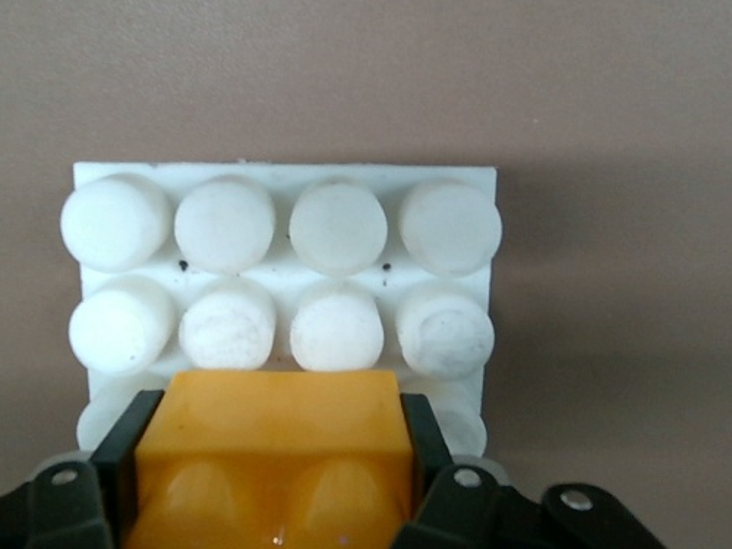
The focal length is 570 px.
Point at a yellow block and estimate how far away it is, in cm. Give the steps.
Position in the image: (252, 460)
Endpoints: (136, 459), (410, 459)
Size in pixels = 410 - 136 = 274 px
True size ≈ 5.9 cm
Depth = focal length * true size / size in pixels = 570 * 5.9 / 274 = 12.3 cm
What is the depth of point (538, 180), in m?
0.178
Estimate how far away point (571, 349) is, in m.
0.188
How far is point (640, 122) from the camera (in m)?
0.174
